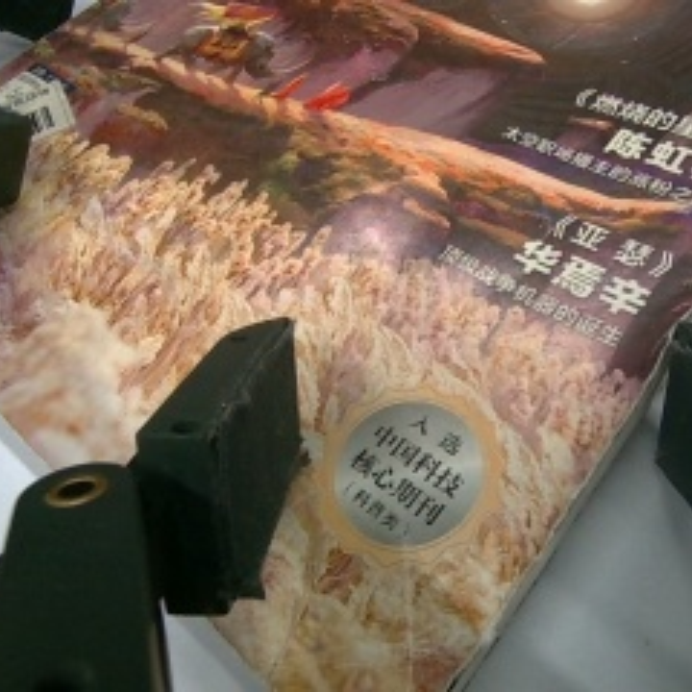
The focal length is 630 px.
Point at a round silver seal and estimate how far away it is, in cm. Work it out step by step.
Location: (410, 465)
Endpoints: (335, 475), (482, 475)
Size in pixels = 482 - 335 = 147 px
Actual size: about 2.3 cm
Depth = focal length * actual size / size in pixels = 630 * 2.3 / 147 = 9.9 cm
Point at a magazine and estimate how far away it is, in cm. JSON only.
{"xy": [468, 180], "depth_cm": 12.7}
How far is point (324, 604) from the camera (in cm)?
9.0
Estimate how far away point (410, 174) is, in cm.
13.0
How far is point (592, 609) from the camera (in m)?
0.095
